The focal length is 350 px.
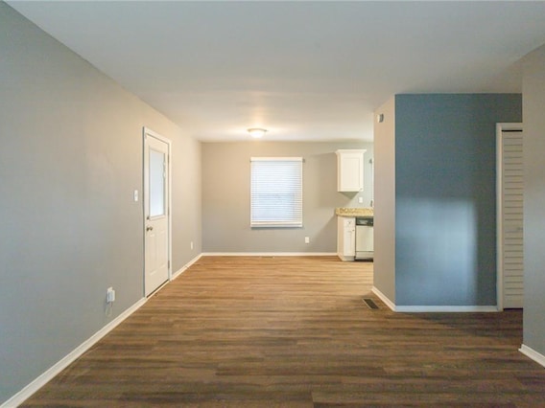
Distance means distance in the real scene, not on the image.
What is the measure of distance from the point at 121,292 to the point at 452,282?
363 cm

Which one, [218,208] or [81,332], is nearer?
[81,332]

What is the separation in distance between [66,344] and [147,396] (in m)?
0.89

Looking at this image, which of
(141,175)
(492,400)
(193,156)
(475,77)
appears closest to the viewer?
(492,400)

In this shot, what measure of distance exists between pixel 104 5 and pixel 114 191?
6.22 feet

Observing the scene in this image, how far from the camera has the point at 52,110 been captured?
2507mm

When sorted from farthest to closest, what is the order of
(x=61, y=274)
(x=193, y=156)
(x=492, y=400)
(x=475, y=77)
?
(x=193, y=156) → (x=475, y=77) → (x=61, y=274) → (x=492, y=400)

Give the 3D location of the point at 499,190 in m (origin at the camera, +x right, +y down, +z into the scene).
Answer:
(2.53, -0.15, 3.83)

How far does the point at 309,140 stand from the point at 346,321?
4.53 meters

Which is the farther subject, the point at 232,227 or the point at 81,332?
the point at 232,227

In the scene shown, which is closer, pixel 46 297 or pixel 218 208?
pixel 46 297

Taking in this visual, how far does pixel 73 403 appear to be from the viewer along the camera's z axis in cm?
220

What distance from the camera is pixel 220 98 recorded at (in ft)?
13.0

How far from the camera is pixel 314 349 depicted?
115 inches

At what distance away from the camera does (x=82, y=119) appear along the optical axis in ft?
9.59

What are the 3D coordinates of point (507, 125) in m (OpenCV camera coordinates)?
(2.61, -0.87, 3.82)

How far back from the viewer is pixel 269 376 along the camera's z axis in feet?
8.20

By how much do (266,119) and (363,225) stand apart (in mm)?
3079

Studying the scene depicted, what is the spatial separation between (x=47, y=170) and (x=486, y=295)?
174 inches

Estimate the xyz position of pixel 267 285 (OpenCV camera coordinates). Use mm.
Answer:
(-75, 1197, 5036)

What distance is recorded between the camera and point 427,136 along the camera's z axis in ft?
12.8

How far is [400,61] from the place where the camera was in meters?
2.93

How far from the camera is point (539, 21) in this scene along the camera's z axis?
229 centimetres
